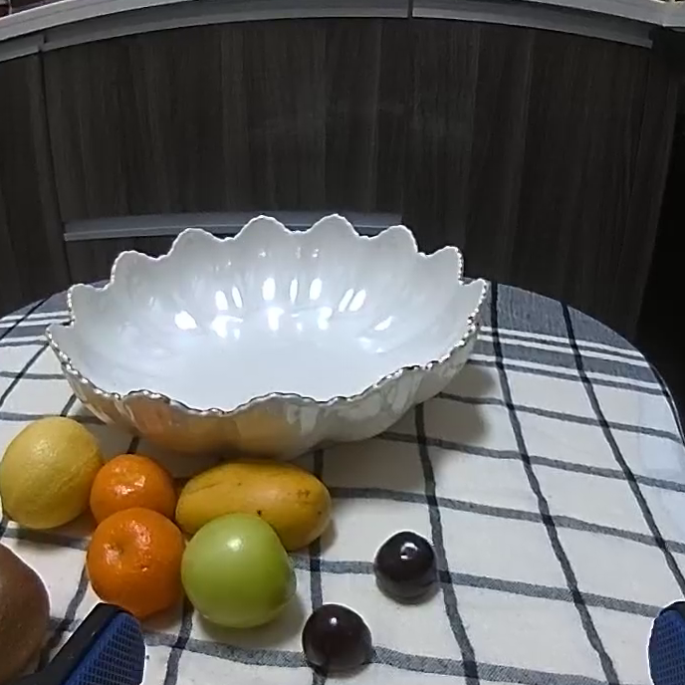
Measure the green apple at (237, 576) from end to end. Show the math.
True size ~ 4.8 cm
Edge pixels: (212, 519), (259, 626)
Apparent size = sqrt((259 - 212)**2 + (626 - 519)**2) = 117 px
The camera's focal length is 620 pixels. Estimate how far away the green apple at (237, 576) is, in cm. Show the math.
Distance = focal length * true size / apparent size = 620 * 4.8 / 117 = 25.4 cm
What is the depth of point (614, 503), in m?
0.325
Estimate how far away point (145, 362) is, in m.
0.413
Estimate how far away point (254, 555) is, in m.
0.234
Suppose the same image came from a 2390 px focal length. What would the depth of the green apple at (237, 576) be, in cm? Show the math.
Distance = focal length * true size / apparent size = 2390 * 4.8 / 117 = 98.1 cm
